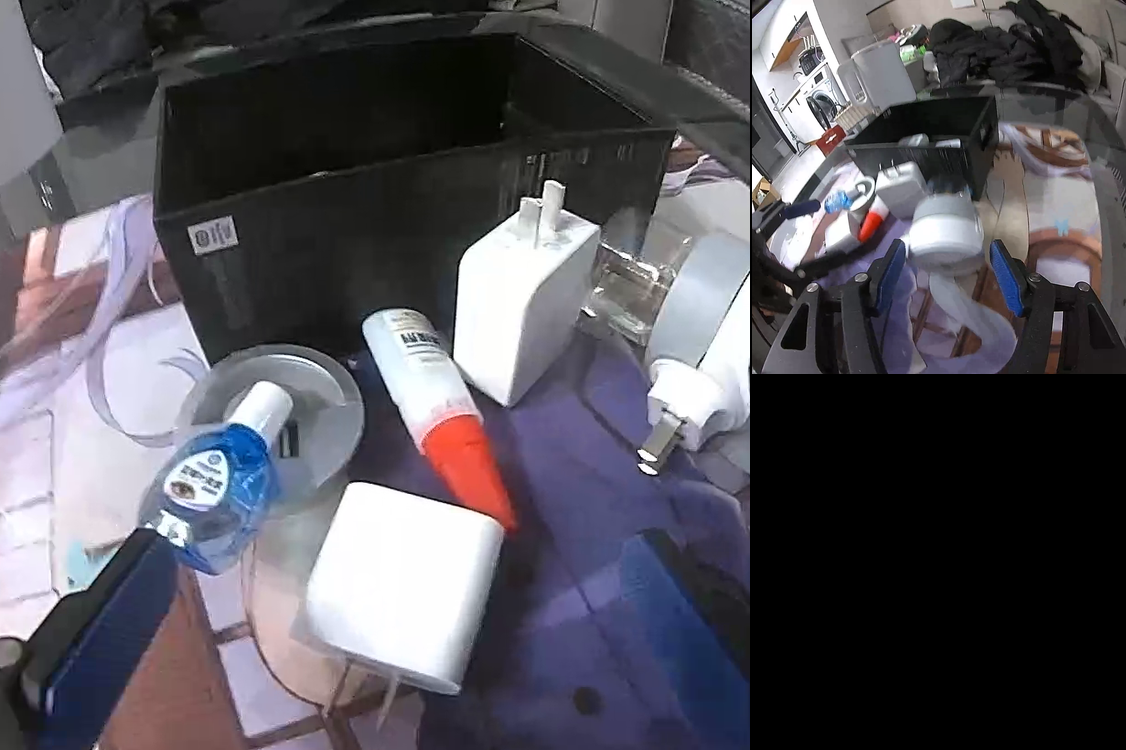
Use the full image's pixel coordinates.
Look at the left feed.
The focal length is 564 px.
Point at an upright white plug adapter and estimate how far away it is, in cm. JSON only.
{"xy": [527, 305], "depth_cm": 14.7}
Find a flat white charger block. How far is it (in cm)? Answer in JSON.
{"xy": [403, 588], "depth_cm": 12.0}
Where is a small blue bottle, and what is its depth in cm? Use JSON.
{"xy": [212, 486], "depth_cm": 12.8}
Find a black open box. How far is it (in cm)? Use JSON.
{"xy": [403, 193], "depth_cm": 15.8}
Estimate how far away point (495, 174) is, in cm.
16.3
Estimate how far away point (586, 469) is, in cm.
16.9
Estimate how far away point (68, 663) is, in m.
0.064
